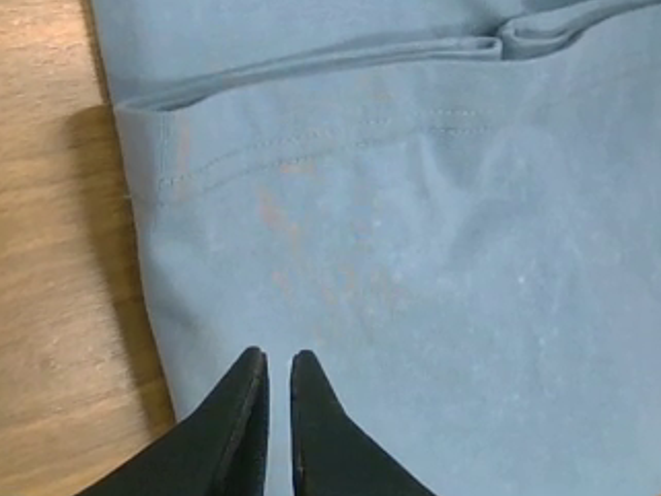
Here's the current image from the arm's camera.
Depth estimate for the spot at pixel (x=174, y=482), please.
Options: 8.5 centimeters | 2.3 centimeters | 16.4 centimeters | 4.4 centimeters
8.5 centimeters

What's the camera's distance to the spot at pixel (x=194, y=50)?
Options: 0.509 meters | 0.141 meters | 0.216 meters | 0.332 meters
0.216 meters

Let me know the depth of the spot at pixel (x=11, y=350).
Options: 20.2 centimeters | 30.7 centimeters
20.2 centimeters

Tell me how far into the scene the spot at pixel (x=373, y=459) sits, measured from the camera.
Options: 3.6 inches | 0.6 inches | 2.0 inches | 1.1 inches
3.6 inches

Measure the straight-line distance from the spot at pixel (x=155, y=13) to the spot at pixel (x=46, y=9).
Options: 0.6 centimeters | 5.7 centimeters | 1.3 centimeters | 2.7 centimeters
2.7 centimeters

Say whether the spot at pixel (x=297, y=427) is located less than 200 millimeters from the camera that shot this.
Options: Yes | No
Yes

